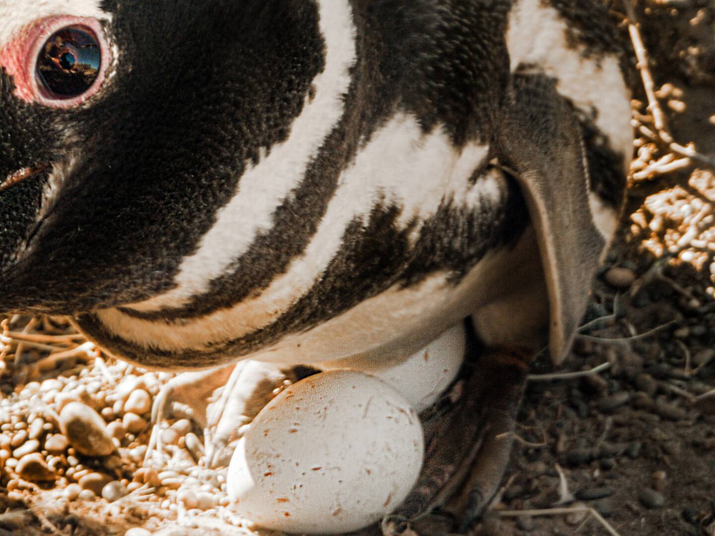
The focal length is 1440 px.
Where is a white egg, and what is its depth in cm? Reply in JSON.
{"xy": [328, 456], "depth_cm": 49.6}
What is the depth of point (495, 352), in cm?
58.8
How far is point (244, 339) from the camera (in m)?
0.465
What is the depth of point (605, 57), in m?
0.513
